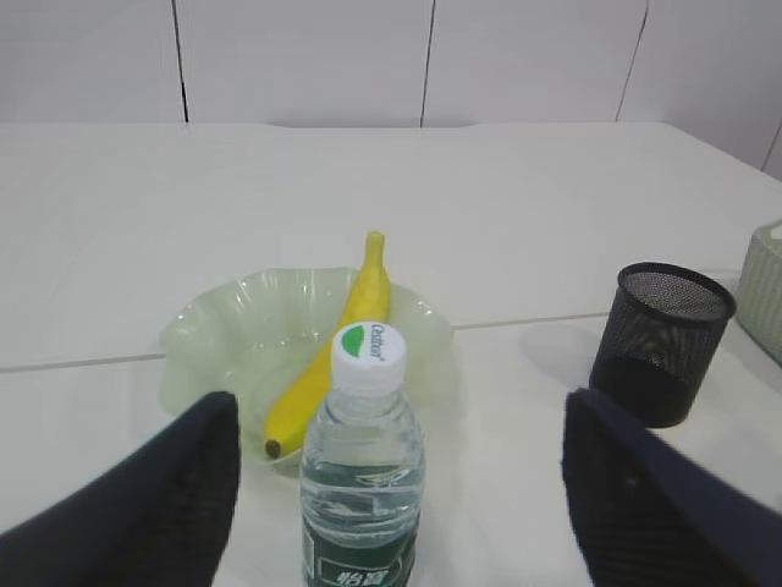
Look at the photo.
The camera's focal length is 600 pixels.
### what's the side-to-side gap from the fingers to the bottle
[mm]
16 left

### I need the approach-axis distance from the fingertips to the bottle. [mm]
113

